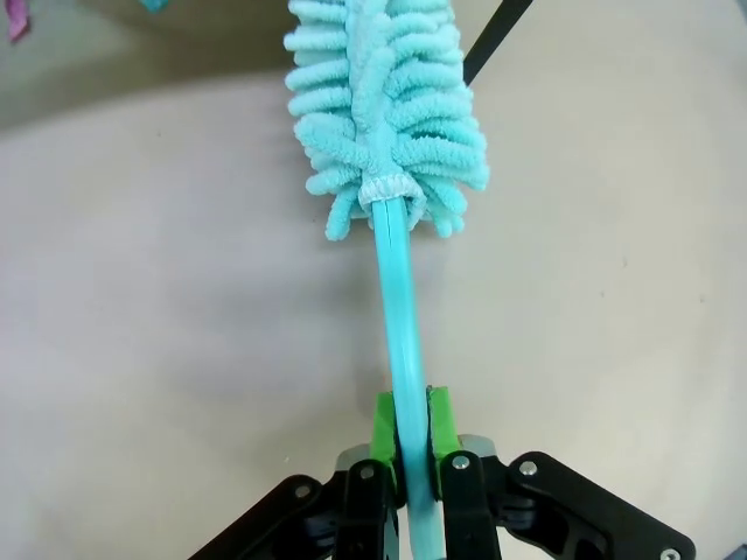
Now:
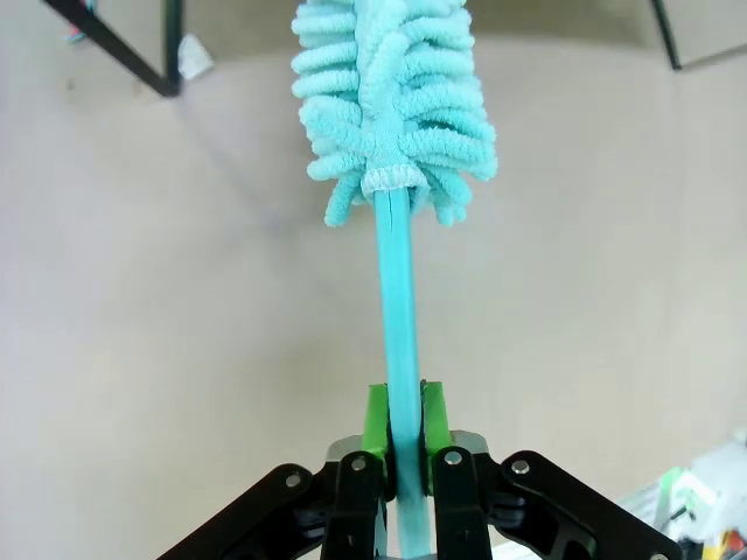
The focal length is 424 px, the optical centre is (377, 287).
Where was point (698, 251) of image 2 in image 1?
[479, 393]
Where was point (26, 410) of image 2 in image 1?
out of view
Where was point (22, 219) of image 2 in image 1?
out of view
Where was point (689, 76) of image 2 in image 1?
[503, 97]
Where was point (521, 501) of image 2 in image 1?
on the gripper
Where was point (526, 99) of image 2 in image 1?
[148, 151]
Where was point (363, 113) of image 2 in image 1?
moved
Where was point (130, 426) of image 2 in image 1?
out of view
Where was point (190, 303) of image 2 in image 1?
out of view
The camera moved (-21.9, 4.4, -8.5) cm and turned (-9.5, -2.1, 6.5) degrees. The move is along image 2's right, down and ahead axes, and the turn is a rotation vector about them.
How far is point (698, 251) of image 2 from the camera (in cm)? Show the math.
Match in image 1: (479, 393)
Lens distortion: too large to triangulate
Estimated depth ~ 29.8 cm
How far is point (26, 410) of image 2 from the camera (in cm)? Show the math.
Match in image 1: out of view, so can't triangulate
Estimated depth ~ 24.2 cm
